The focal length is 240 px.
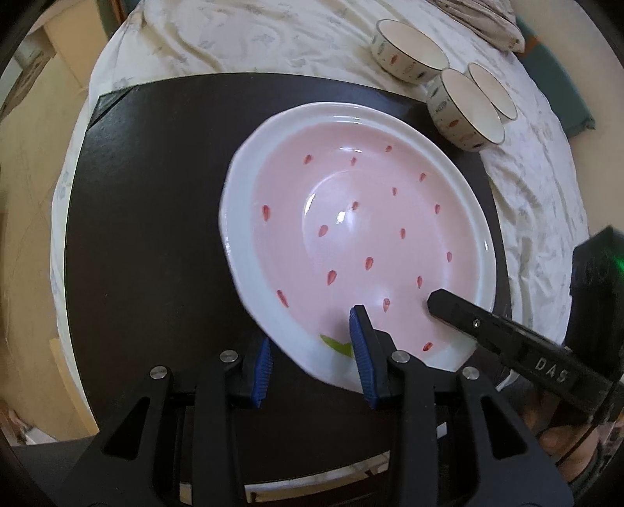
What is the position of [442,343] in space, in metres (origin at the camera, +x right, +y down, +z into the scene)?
(0.091, 0.066, 0.144)

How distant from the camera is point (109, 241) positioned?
140 millimetres

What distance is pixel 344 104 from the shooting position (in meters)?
0.154

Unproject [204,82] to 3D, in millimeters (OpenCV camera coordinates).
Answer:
(-107, -165, 176)

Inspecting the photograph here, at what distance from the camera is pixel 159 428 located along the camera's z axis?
1.66 inches

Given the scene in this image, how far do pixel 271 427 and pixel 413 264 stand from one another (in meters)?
0.172

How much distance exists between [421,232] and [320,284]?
3.60 inches

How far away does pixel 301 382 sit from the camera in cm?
16.8

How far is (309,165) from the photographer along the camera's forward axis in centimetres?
14.9

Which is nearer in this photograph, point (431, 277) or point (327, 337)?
point (327, 337)

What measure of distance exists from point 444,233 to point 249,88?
221mm

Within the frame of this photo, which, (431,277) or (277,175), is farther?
(431,277)

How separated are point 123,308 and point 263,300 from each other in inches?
4.88

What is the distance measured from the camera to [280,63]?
8.08 inches

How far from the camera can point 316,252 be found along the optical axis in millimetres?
145

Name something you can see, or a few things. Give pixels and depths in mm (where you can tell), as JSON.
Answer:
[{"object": "pink plate", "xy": [362, 234], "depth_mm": 158}, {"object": "cream cloth", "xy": [234, 42]}, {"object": "dark board", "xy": [156, 234], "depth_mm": 153}]

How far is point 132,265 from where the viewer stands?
145 mm

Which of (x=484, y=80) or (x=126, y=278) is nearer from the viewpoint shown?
(x=126, y=278)
